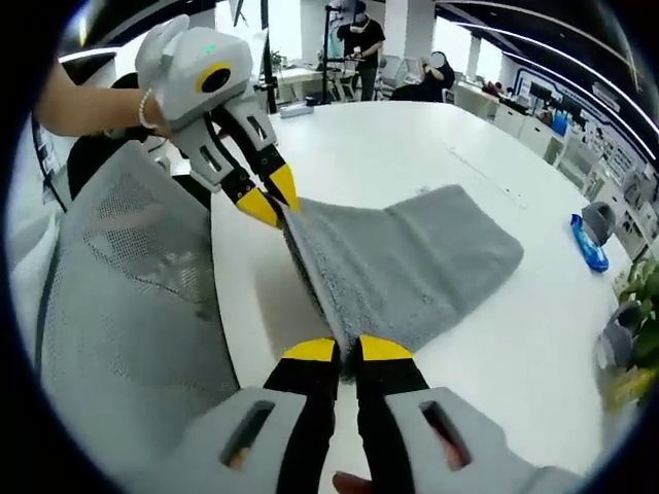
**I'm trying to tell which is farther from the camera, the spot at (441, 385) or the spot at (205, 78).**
the spot at (441, 385)

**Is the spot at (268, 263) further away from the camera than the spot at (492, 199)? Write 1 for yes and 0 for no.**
0

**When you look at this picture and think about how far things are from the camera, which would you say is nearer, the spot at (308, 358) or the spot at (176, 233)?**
the spot at (308, 358)

